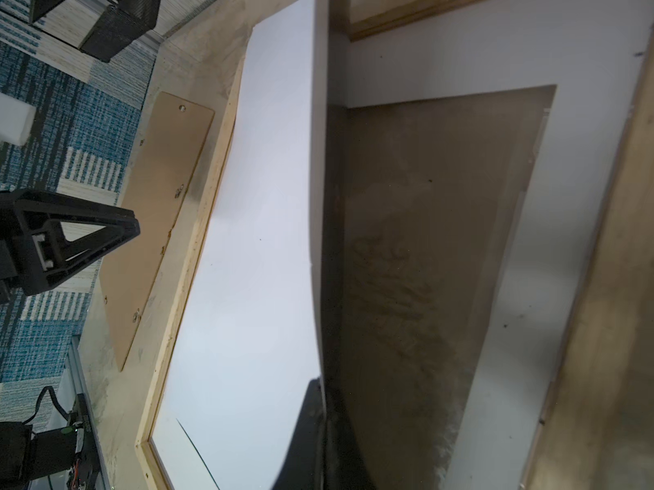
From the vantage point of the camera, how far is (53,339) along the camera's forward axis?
2.225 ft

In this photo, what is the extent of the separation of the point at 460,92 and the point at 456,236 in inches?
3.12

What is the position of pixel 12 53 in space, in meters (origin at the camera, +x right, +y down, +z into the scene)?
(-0.632, -0.362, 0.538)

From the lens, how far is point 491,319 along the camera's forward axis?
0.133m

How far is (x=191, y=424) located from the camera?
258 millimetres

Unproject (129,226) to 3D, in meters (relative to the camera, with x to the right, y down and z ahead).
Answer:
(-0.183, -0.016, 0.251)

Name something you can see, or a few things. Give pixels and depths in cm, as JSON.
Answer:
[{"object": "white mat", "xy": [571, 170], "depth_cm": 12.2}]

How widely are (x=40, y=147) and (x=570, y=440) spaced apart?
0.915 metres

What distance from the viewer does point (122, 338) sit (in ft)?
1.482

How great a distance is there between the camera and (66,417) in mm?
525

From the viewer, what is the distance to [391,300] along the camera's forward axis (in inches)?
6.55

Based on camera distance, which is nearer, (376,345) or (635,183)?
(635,183)

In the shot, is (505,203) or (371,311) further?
(371,311)

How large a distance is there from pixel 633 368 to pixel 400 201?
0.118m

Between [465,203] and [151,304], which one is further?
[151,304]

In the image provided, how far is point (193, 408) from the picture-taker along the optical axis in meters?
0.258

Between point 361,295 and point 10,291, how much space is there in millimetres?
255

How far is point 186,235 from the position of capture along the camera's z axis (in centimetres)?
36.2
